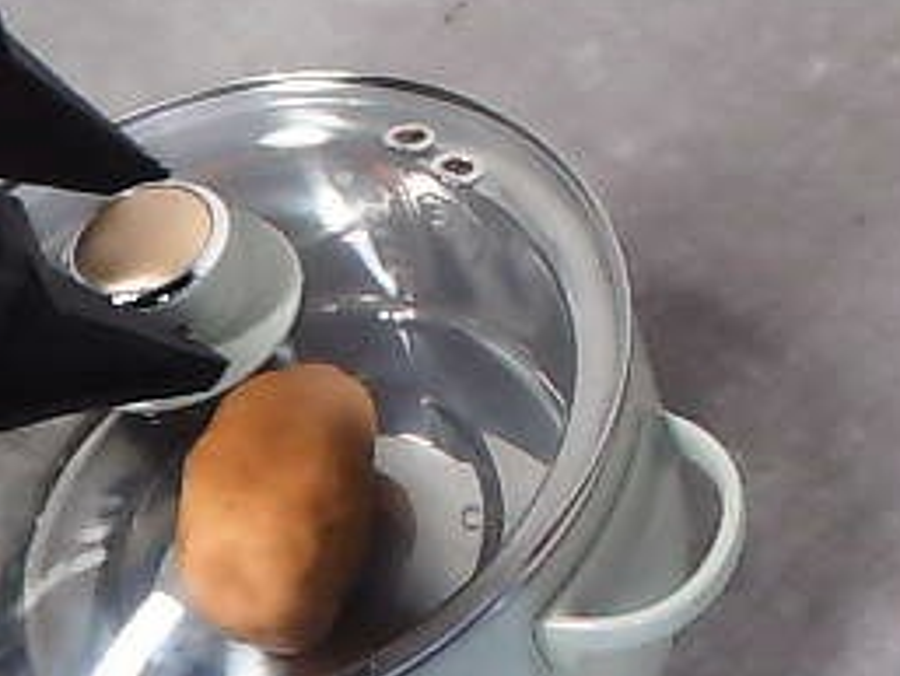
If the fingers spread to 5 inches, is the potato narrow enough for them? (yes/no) yes
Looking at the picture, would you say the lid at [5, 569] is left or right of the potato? left
